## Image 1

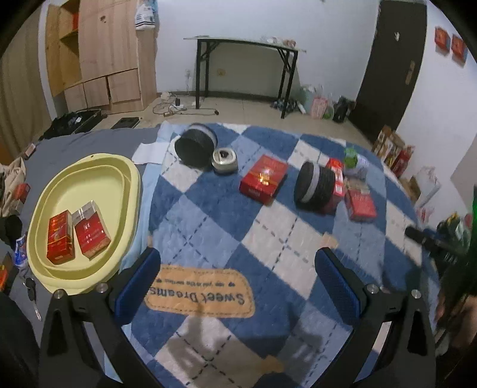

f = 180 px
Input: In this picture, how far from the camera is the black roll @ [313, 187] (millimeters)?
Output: ~257 millimetres
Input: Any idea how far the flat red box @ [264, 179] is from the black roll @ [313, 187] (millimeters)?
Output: ~81 millimetres
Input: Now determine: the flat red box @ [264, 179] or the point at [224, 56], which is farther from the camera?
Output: the point at [224, 56]
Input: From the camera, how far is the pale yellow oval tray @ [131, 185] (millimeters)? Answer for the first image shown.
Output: ~263 millimetres
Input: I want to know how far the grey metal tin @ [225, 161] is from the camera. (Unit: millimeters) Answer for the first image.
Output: ~314 millimetres
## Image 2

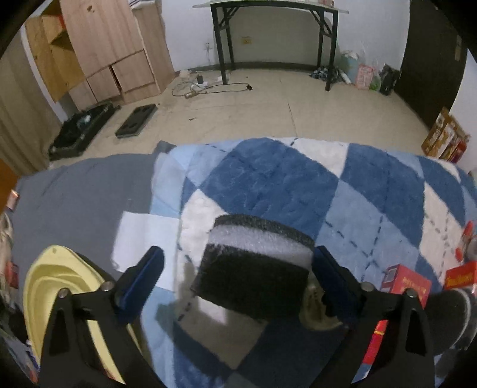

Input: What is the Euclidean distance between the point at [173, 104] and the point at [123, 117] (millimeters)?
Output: ~473 millimetres
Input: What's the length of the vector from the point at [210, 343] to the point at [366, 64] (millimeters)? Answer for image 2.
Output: ~2125 millimetres
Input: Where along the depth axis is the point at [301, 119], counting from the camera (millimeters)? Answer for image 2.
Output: ~977 millimetres
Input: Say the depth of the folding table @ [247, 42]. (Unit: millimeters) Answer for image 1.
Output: ~1158 millimetres
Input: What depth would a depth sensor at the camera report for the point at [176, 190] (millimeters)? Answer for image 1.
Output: ~303 millimetres
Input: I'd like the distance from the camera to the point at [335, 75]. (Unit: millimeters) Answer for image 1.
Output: ~1601 millimetres
